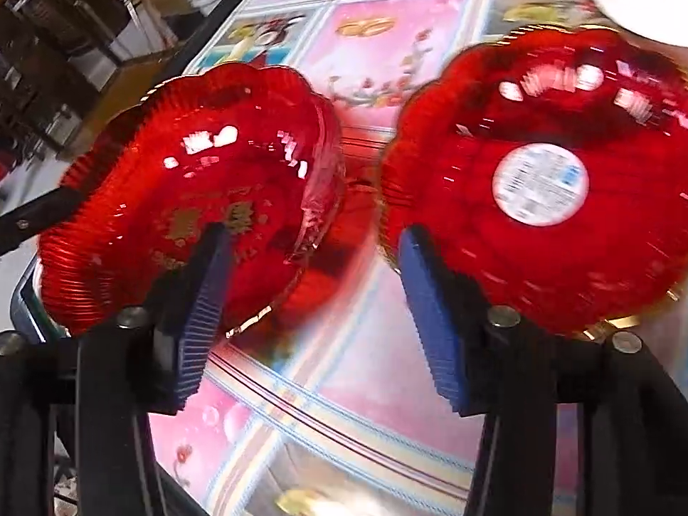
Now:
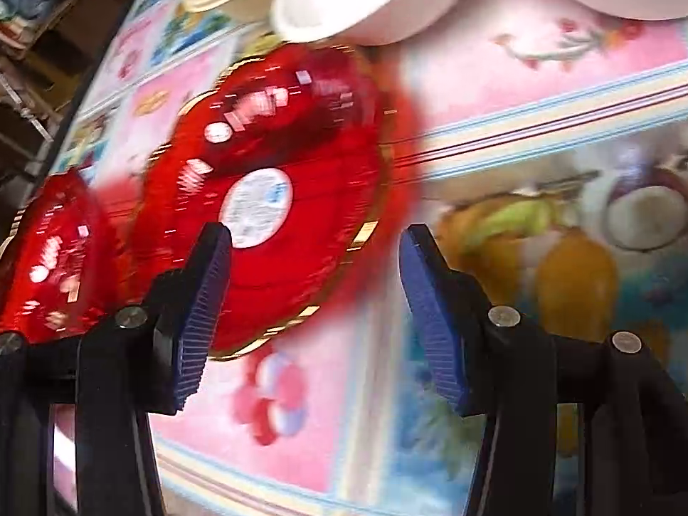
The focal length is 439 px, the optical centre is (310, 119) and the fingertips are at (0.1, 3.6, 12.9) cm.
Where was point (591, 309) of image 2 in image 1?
out of view
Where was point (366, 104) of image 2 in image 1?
out of view
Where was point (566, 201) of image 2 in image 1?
out of view
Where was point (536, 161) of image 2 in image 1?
out of view
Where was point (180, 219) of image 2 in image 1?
[445, 165]
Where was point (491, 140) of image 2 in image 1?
out of view
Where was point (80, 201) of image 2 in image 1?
[299, 107]
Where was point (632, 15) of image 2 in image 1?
out of view
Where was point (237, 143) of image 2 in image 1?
[523, 108]
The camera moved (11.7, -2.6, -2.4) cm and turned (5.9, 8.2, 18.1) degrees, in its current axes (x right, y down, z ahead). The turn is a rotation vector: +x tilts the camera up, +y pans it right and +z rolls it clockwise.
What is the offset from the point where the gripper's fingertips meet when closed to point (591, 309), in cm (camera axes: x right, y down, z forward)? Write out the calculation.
Same point in image 1: out of view, so can't triangulate
Depth by eye ≈ 10.6 cm
Right of the camera ≈ 8.7 cm
Down from the camera ≈ 5.9 cm
Offset = (right, down, depth) - fingertips = (8.7, 5.9, 10.6) - (0.1, 3.6, 12.9) = (8.6, 2.3, -2.3) cm
Between the fingers? no
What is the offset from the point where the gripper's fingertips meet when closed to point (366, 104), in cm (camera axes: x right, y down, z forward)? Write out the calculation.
Same point in image 1: out of view, so can't triangulate
Depth by eye ≈ 19.1 cm
Right of the camera = (x - centre x) * depth / focal length = (366 - 310) * 19.1 / 439 = 2.4 cm
Down from the camera = (y - centre y) * depth / focal length = (104 - 119) * 19.1 / 439 = -0.7 cm
Offset = (right, down, depth) - fingertips = (2.4, -0.7, 19.1) - (0.1, 3.6, 12.9) = (2.3, -4.3, 6.2) cm
Between the fingers? no
